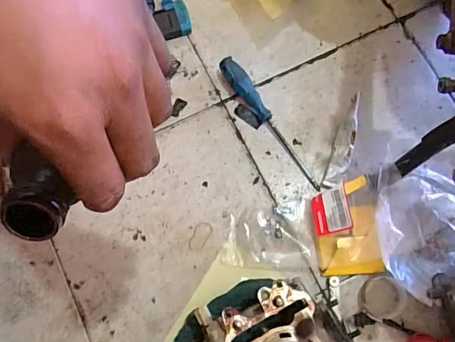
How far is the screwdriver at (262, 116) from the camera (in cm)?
56.7
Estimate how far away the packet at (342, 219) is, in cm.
51.6
